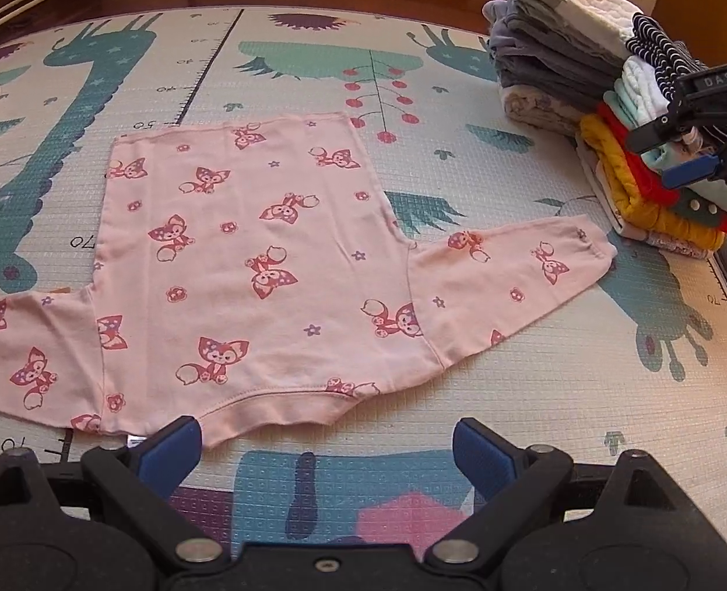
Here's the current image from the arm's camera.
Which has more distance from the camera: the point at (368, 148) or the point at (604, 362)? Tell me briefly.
It's the point at (368, 148).

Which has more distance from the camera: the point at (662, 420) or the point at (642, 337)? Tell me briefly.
It's the point at (642, 337).

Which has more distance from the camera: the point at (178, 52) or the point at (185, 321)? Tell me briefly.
It's the point at (178, 52).

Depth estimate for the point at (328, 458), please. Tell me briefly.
The camera is 0.281 m from the point at (328, 458).

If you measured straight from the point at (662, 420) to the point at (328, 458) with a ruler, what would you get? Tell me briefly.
~0.326 m

